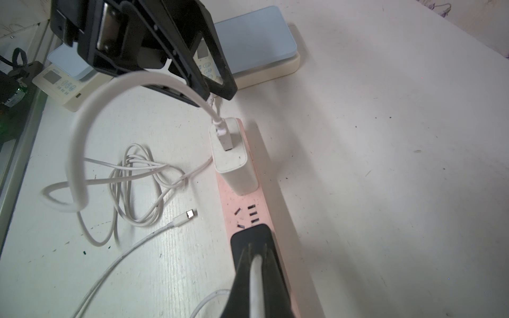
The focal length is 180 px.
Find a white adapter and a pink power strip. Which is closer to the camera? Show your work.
White adapter: at (232, 161), depth ≈ 13.3 cm
Pink power strip: at (244, 210), depth ≈ 17.5 cm
Compare the depths: 13.3 < 17.5
Answer: white adapter
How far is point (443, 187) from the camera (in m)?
0.185
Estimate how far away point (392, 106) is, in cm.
23.3
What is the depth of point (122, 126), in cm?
28.6
